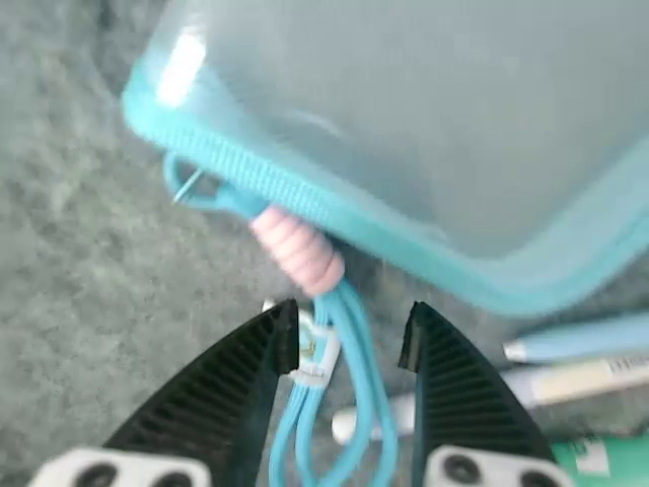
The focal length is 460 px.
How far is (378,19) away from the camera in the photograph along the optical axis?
11.6cm

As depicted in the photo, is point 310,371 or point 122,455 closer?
point 122,455

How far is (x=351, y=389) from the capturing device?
0.569 feet

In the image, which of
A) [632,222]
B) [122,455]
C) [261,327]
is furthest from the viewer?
[632,222]

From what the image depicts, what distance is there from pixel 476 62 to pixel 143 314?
5.20 inches

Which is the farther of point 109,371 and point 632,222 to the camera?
point 109,371

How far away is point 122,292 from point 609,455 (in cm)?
18.1

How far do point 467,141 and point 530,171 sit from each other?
0.021 metres

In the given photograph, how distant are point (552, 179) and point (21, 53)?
151mm

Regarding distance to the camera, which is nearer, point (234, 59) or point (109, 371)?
point (234, 59)

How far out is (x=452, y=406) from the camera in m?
0.091

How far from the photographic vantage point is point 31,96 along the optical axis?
0.126 metres

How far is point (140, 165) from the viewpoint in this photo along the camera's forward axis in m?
0.134

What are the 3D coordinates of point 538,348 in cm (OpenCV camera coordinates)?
(6.9, 3.5, 15.4)

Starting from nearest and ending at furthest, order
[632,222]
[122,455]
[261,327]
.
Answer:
[122,455]
[261,327]
[632,222]

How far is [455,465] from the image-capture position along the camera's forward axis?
7.5cm

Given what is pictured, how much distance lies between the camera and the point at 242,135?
0.129 meters

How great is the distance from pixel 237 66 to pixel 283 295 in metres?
0.073

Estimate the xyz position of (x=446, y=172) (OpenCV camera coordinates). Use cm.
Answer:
(3.3, -2.1, 13.4)

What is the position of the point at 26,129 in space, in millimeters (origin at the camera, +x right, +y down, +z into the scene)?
(-87, -33, 130)

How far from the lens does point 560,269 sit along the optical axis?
0.480 feet

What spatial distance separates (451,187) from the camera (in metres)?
0.136

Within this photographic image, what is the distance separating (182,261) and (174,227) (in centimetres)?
1.2
